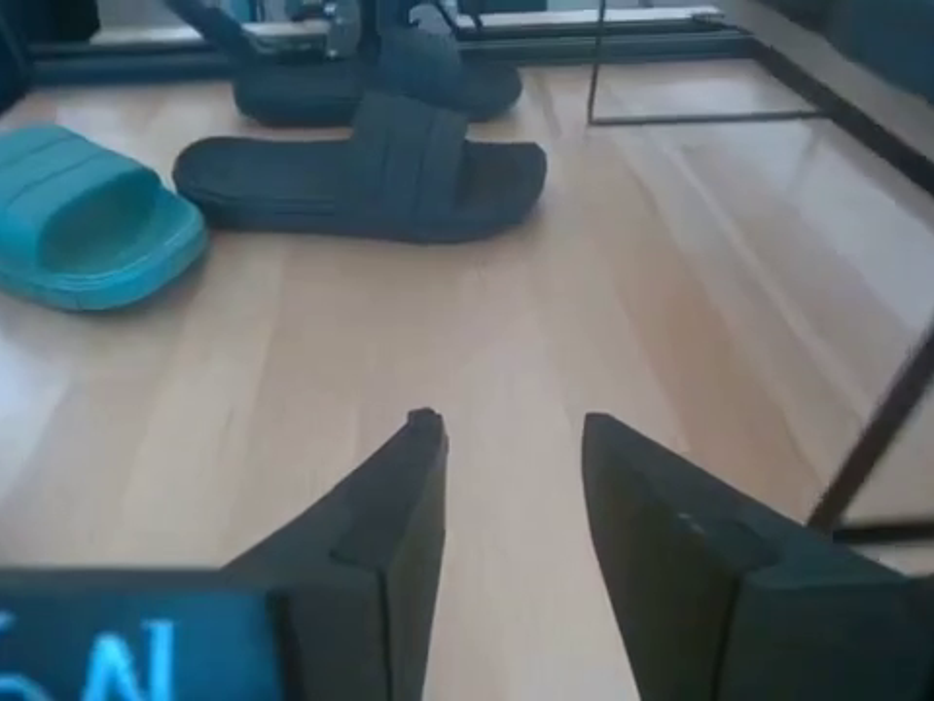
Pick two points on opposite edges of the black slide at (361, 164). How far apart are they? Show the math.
Physical size ≈ 24.9 cm
Endpoints: (181, 151), (544, 179)
Size in pixels = √((544 - 181)² + (179 - 151)²) = 364 px
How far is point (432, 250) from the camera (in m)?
0.388
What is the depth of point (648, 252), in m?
0.381
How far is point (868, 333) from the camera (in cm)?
32.3
